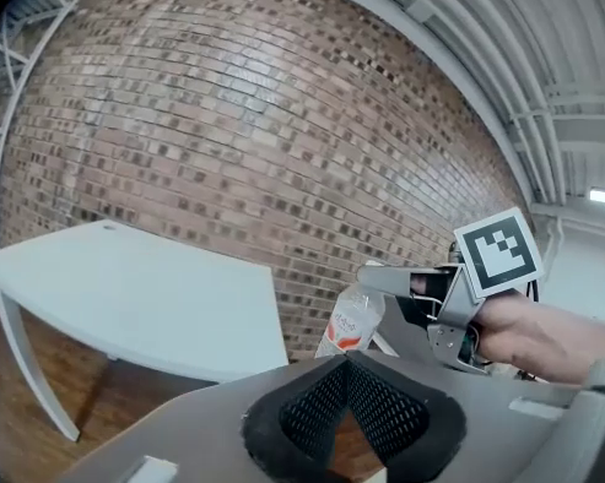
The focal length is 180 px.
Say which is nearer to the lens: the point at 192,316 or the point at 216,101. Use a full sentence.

Out of the point at 192,316 and the point at 216,101, closest to the camera is the point at 192,316.

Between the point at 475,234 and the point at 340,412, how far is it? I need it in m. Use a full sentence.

The segment joining the point at 340,412 and the point at 475,234 has a length of 0.171 meters.

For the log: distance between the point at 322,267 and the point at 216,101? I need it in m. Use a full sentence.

In the real scene, the point at 322,267 and the point at 216,101 are separated by 0.909 meters, point to point.

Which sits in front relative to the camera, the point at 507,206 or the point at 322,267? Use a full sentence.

The nearer to the camera, of the point at 507,206 and the point at 322,267, is the point at 322,267.

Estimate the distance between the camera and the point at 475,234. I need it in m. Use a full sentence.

The camera is separated from the point at 475,234 by 0.116 meters.

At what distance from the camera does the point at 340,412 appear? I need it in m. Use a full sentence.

The picture puts the point at 340,412 at a depth of 0.079 meters.

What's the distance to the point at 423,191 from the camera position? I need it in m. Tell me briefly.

The point at 423,191 is at a depth of 0.966 meters.

